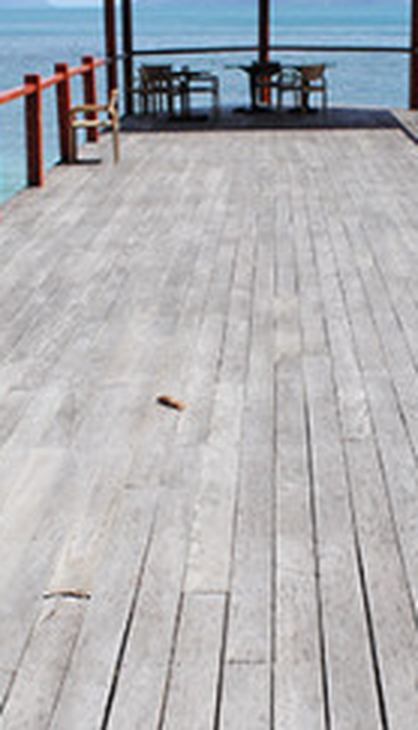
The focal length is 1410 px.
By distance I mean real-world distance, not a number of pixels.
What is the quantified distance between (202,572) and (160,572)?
0.38 ft

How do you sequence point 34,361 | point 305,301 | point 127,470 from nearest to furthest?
point 127,470 < point 34,361 < point 305,301

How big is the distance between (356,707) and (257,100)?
1854cm

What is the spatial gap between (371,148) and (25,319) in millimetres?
8646

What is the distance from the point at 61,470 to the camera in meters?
4.75

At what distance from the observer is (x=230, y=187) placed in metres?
12.0

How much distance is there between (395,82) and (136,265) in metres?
50.6

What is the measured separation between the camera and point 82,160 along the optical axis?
14.2 meters

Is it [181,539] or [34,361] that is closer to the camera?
[181,539]

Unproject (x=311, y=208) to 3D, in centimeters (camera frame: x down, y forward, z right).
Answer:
(-118, 1068, 77)

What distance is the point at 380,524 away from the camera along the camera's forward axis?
4188 mm

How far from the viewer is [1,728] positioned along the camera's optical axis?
3.05 meters

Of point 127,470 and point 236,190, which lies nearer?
point 127,470

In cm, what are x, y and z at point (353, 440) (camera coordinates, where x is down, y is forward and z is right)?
(27, 499, 51)

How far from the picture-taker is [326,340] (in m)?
6.47

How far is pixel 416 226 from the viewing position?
975 cm

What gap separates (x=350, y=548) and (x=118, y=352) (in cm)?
252

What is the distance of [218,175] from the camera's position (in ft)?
42.1

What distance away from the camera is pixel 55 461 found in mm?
4841

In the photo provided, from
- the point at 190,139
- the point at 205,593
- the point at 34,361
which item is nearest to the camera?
the point at 205,593

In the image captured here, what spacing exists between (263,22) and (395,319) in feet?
48.2

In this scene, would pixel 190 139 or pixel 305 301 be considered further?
pixel 190 139

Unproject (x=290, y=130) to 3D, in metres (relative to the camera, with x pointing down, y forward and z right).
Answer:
(-2.90, 17.42, 1.00)
